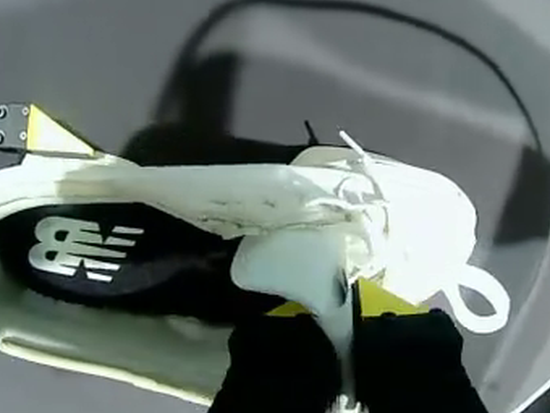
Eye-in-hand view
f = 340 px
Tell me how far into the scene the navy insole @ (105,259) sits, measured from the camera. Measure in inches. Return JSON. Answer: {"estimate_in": 5.9}
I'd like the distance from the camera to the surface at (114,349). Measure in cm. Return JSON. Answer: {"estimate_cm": 13.0}
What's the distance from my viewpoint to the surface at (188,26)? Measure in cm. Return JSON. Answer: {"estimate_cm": 17.9}
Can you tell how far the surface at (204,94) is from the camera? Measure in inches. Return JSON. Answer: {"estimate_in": 7.4}
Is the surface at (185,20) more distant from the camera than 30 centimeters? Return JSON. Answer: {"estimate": false}
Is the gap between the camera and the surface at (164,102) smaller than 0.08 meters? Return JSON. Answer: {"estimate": false}
